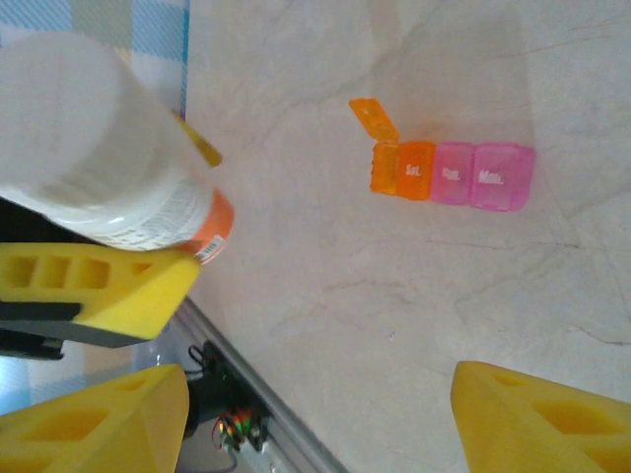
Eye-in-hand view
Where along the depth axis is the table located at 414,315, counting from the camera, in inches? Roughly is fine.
About 12 in
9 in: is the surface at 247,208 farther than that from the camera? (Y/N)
Y
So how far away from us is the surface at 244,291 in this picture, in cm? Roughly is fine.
About 54 cm
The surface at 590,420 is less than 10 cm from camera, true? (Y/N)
Y
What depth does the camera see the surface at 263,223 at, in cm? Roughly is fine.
About 49 cm
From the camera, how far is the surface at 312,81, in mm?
About 391 mm
